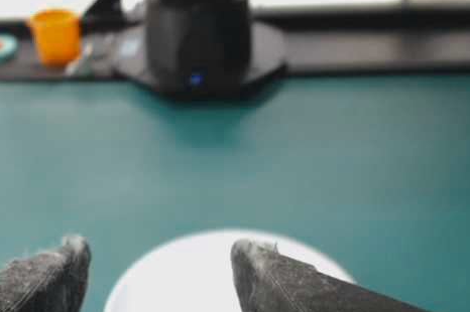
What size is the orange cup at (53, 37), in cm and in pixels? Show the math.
True size ≈ 5.3 cm
Opposite edges: (33, 37), (79, 37)
Size in the image = 79 - 33 = 46 px
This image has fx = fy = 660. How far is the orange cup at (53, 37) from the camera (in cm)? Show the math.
Distance from the camera = focal length · true size / size in the image = 660 · 5.3 / 46 = 76.0 cm
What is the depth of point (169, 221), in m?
0.561
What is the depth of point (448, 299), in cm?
48.2
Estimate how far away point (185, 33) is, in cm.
68.5
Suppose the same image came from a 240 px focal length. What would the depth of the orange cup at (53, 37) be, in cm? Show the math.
Distance from the camera = focal length · true size / size in the image = 240 · 5.3 / 46 = 27.7 cm
